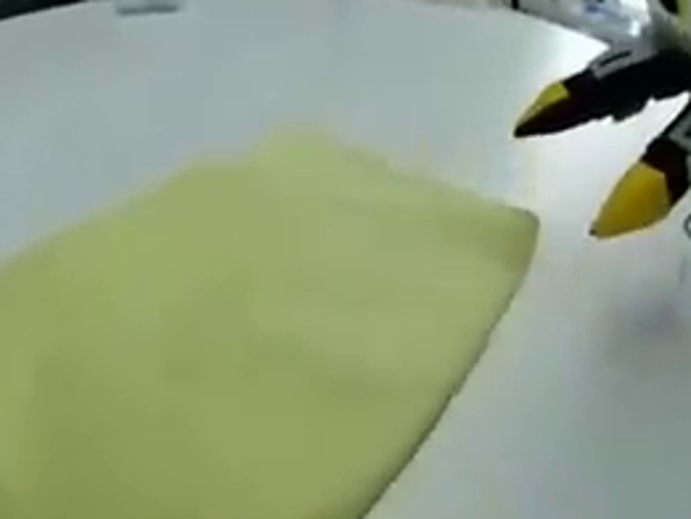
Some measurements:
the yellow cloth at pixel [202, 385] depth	0.225 m
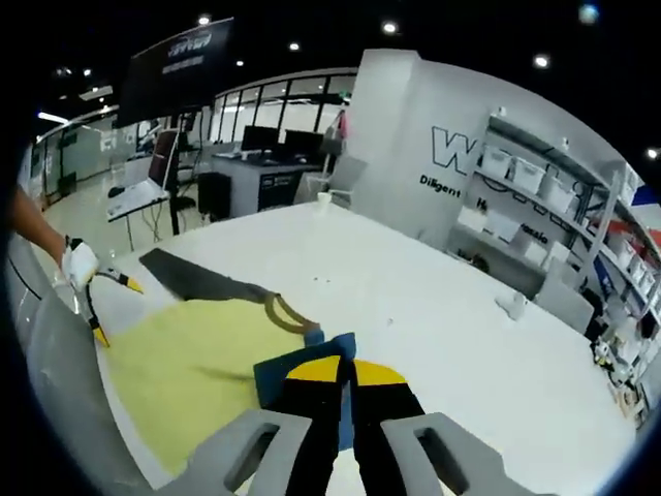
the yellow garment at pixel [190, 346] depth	0.307 m
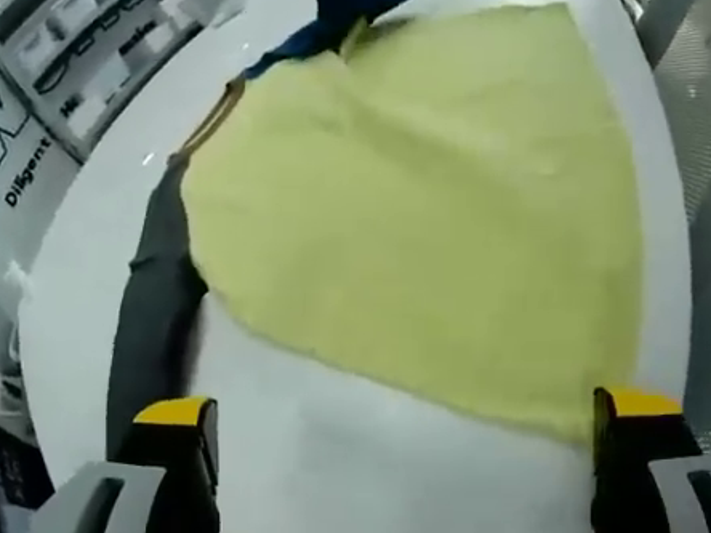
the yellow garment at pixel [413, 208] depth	0.179 m
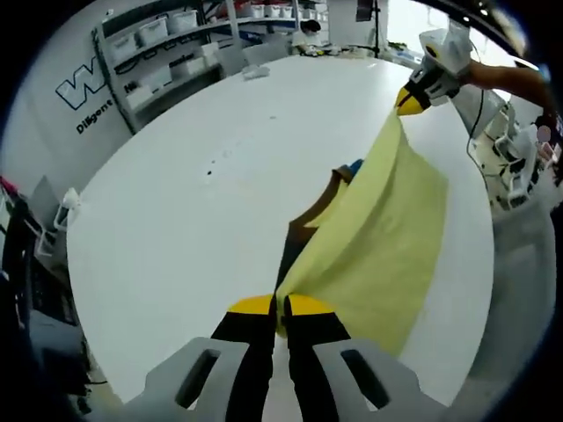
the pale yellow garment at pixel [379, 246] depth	0.203 m
